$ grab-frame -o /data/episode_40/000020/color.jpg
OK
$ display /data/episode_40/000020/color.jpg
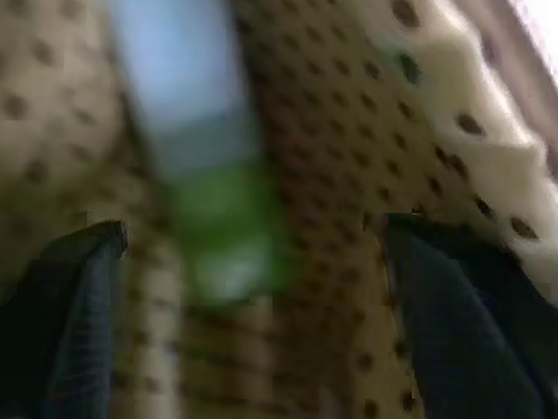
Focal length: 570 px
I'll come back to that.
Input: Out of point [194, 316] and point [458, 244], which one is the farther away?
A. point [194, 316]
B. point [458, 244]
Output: A.
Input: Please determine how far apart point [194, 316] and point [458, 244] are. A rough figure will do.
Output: 3 in
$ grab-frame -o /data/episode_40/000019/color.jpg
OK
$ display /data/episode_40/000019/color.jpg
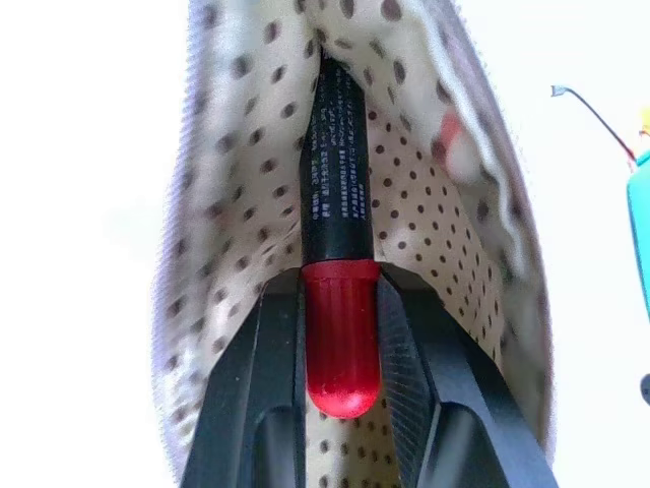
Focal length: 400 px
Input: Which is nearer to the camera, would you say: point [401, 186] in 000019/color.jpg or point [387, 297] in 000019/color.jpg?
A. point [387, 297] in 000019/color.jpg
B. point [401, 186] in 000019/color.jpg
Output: A.
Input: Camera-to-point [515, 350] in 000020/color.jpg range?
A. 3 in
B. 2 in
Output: A.
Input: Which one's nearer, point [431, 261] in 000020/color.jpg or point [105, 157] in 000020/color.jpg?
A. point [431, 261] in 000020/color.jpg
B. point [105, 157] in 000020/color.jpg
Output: A.
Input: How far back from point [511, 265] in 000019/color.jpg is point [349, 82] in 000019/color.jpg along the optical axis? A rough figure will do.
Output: 1 in
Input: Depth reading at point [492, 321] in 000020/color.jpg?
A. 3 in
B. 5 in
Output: A.
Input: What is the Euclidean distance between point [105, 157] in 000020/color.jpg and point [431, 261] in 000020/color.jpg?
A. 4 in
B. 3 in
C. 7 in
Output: B.
